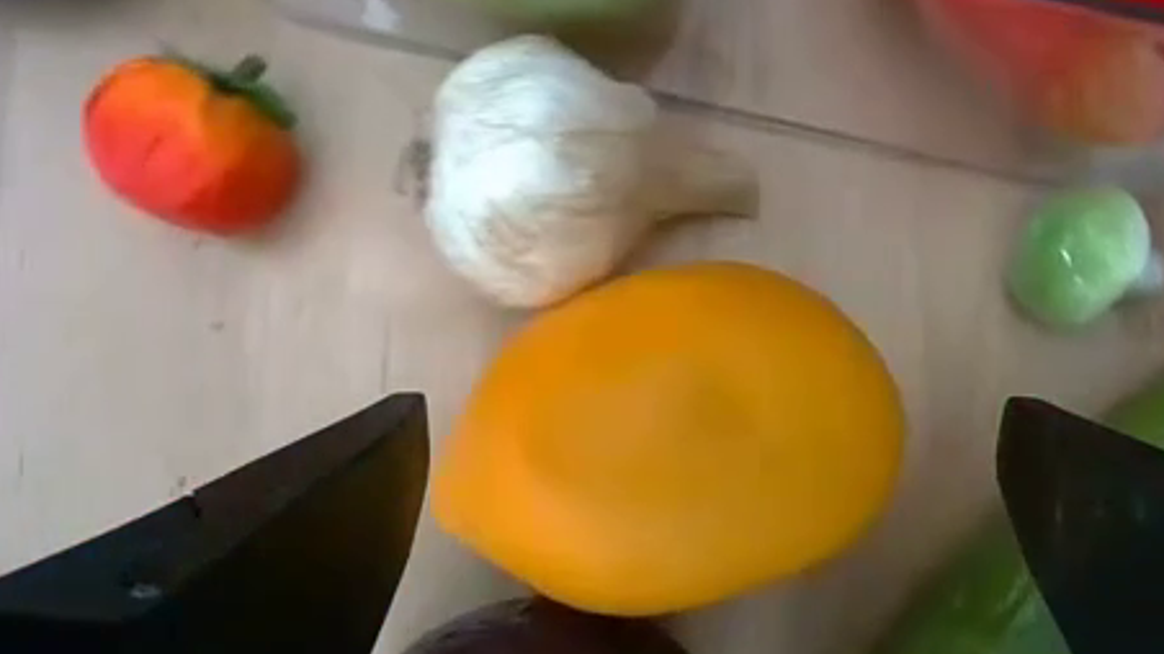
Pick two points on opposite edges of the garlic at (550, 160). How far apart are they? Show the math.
Physical size ~ 4.3 cm
Edges: (423, 216), (661, 112)
Size in the image = sqrt((661 - 423)**2 + (216 - 112)**2) = 260 px
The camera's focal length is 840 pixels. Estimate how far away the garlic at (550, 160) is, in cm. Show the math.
Depth = focal length * physical size / size in the image = 840 * 4.3 / 260 = 13.9 cm
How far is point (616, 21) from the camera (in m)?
0.154
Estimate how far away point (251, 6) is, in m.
0.171
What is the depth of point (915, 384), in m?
0.177
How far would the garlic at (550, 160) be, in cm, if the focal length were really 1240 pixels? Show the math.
Depth = focal length * physical size / size in the image = 1240 * 4.3 / 260 = 20.5 cm
